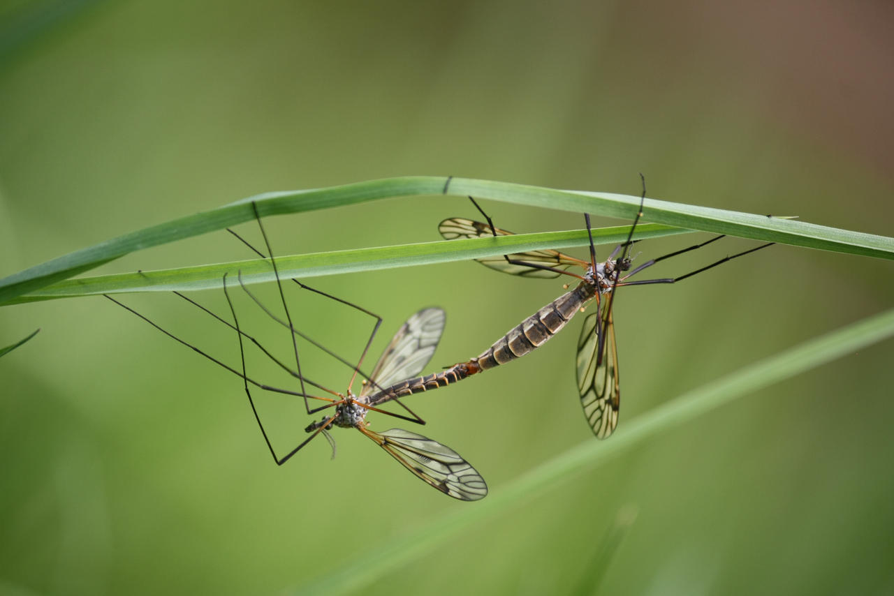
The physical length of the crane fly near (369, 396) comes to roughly 4.0 cm.
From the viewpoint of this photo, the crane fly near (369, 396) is 6.1 cm away.
